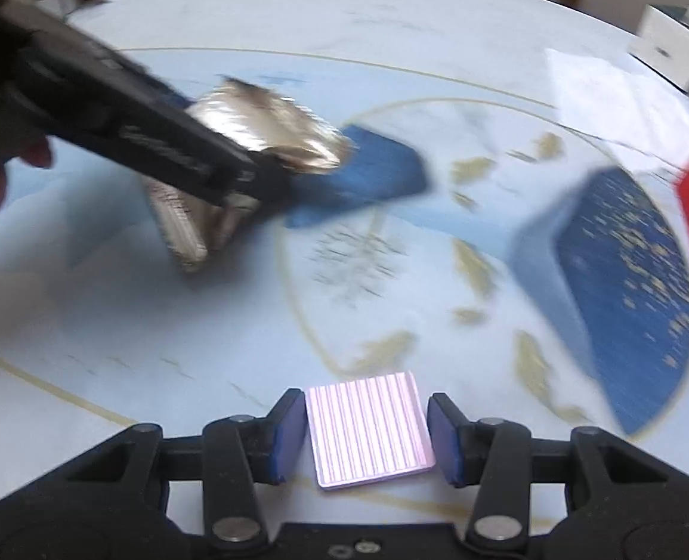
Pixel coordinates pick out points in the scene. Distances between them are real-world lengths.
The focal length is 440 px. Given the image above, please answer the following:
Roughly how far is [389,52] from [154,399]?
1.014ft

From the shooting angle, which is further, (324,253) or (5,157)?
(324,253)

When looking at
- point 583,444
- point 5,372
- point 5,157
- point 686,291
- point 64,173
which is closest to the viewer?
point 583,444

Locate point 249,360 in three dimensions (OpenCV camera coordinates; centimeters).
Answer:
(-4.0, 3.4, 18.3)

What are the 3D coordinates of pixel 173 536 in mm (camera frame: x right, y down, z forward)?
(-24, 34, 50)

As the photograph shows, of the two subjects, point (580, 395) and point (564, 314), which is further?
point (564, 314)

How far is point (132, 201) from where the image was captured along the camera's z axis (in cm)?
23.3

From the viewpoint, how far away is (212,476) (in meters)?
0.069

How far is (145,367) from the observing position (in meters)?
0.179

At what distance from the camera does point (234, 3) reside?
396 millimetres

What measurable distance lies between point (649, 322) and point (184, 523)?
0.241 meters

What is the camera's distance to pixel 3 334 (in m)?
0.183

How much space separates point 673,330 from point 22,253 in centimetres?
37.4

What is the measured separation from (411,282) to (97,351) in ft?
0.496

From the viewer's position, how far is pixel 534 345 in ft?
0.622

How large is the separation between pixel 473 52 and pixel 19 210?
375 millimetres

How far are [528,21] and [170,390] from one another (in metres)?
0.489

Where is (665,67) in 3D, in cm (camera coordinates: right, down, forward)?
(35.7, -24.7, 36.2)

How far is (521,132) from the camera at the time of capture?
0.912 feet

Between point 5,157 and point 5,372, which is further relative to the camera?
point 5,372

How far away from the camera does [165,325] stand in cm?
19.1

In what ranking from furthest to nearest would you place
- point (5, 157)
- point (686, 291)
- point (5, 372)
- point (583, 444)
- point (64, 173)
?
point (64, 173), point (686, 291), point (5, 372), point (5, 157), point (583, 444)

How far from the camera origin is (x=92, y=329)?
0.616 ft
